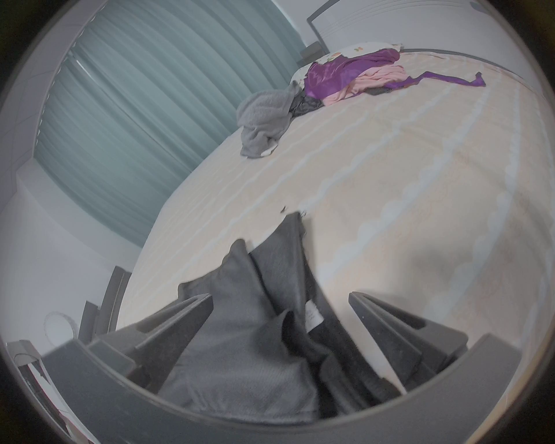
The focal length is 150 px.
farther of the point at <181, 257> and the point at <183, 147>: point at <183, 147>
the point at <279, 213> z-depth (inches): 7.5
camera distance difference the point at <159, 156> vs the point at <296, 242> (inches): 43.4
3D dist the point at <367, 326> to the point at <293, 306> (inches): 2.1
camera range to the point at <293, 306> (inches): 4.0
the point at <367, 326> distance from viewpoint (inches): 2.7
